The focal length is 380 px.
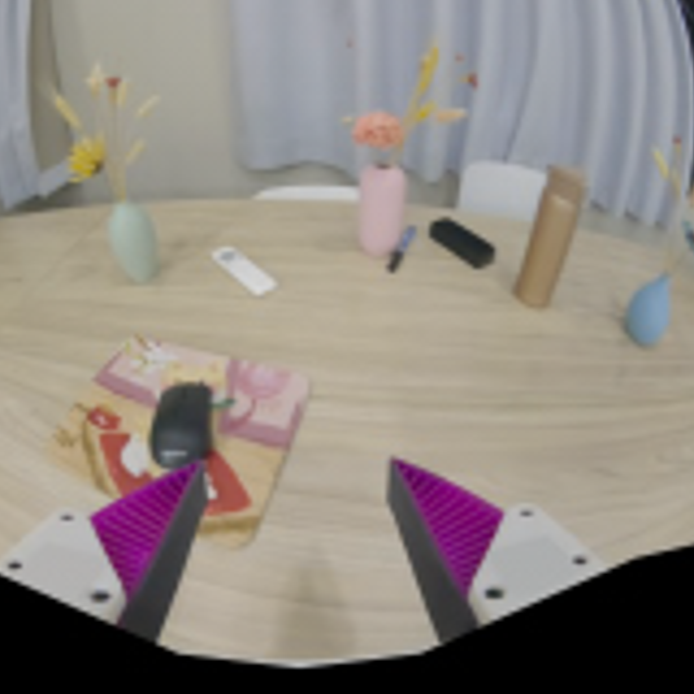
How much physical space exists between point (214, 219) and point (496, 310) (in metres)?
0.541

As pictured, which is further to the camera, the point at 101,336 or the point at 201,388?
the point at 101,336

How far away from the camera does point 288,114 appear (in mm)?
955

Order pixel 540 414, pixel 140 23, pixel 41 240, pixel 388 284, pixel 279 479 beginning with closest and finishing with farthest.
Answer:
pixel 279 479 → pixel 540 414 → pixel 388 284 → pixel 41 240 → pixel 140 23

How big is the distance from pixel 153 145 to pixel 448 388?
118.7 cm

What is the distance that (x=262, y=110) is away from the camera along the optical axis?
904mm

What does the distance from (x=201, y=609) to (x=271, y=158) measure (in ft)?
3.683

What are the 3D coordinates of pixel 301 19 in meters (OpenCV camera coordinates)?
(-0.089, -0.879, 0.730)

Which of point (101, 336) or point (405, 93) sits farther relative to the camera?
point (405, 93)

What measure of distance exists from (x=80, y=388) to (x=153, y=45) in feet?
3.509

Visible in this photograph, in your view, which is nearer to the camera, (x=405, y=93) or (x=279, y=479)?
(x=279, y=479)

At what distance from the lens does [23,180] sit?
87.0 centimetres

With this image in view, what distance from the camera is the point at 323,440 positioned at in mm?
366

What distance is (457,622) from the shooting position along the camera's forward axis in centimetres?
7.1

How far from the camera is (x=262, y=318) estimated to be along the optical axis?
486 millimetres

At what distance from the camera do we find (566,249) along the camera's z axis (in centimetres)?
46.2

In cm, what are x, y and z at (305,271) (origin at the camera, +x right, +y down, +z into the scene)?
(-6.1, -11.5, 56.5)

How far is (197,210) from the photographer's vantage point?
71.6 cm

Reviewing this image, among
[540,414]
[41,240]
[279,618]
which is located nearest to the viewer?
[279,618]

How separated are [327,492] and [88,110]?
1378 mm

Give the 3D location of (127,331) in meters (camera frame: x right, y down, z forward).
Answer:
(-0.293, -0.018, 0.451)

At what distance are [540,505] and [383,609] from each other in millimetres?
181

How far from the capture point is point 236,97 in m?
0.898
